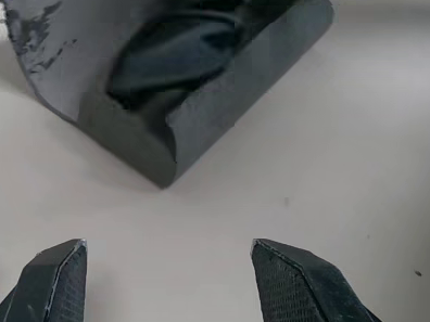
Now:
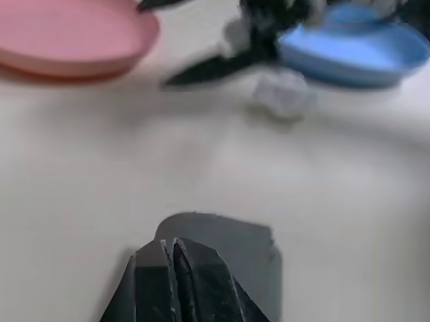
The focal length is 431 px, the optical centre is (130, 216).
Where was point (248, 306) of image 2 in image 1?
on the gripper
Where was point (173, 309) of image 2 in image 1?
on the gripper
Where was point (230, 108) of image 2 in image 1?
out of view
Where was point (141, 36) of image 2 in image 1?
out of view
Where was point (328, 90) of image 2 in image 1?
out of view
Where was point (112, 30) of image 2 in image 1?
out of view
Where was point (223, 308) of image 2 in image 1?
on the gripper
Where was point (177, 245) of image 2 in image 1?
on the gripper
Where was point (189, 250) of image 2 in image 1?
on the gripper
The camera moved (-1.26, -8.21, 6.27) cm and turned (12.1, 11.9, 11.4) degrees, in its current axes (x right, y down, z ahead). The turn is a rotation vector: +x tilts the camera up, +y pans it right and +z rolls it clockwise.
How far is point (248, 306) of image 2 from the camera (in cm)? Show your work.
Match in image 1: it moves with the camera, so can't triangulate
Estimated depth ≈ 7.0 cm
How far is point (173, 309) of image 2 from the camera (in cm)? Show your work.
Match in image 1: it moves with the camera, so can't triangulate
Estimated depth ≈ 6.7 cm
